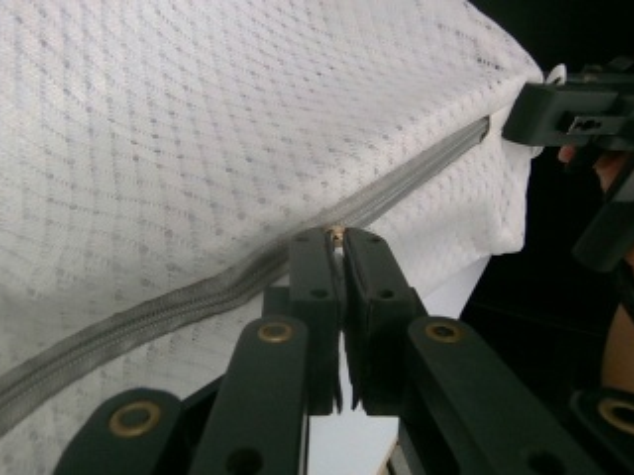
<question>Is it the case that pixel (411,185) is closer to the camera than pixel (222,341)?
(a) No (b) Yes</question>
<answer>(a) No</answer>
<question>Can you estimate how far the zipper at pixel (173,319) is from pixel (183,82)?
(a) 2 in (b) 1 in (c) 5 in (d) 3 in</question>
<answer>(d) 3 in</answer>
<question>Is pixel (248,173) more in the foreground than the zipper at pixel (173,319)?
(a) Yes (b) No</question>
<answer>(b) No</answer>
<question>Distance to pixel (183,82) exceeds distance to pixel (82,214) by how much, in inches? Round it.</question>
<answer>1 in</answer>
